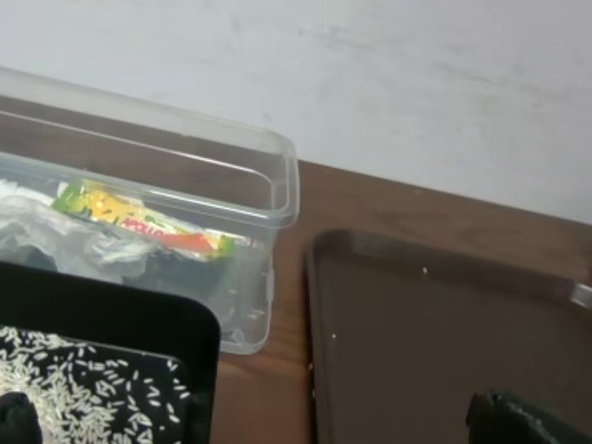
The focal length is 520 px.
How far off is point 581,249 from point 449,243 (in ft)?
0.601

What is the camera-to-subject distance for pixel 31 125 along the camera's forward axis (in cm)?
38.9

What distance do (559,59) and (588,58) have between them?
3.0cm

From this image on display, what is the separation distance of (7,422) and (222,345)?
0.251 meters

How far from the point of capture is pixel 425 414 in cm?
33.0

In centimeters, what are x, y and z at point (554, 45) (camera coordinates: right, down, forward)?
(27.3, -18.7, 57.7)

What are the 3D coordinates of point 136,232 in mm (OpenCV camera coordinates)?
(-93, 6, 296)

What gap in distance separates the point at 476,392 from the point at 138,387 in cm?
22.7

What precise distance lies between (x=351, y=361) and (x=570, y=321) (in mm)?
236

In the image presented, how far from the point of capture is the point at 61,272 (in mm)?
302

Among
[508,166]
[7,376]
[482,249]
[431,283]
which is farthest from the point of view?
[508,166]

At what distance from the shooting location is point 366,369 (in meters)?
0.349

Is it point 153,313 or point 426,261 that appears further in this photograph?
point 426,261

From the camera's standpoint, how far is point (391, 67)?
0.577 meters

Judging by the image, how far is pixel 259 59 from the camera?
0.564m

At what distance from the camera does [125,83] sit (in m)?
0.568

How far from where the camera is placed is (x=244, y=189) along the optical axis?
40.6 cm

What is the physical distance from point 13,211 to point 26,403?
233 millimetres

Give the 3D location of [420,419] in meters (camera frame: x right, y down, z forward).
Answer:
(0.076, 0.122, 0.325)

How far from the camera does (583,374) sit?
411 mm

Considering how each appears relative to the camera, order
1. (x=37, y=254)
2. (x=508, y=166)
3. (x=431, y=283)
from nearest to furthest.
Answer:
1. (x=37, y=254)
2. (x=431, y=283)
3. (x=508, y=166)

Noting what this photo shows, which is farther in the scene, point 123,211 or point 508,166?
point 508,166

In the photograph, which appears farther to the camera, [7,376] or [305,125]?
[305,125]
